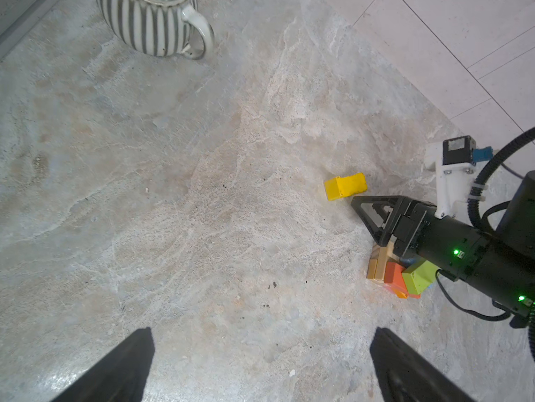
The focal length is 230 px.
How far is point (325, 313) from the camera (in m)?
0.330
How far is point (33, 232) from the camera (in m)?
0.217
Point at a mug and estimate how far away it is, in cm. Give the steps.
Position in the image: (151, 15)
Edges: (106, 20), (207, 20)
Size in pixels = 207 - 106 = 101 px
True size ≈ 10.3 cm
Depth = focal length × true size / size in pixels = 230 × 10.3 / 101 = 23.5 cm
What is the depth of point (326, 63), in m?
0.421
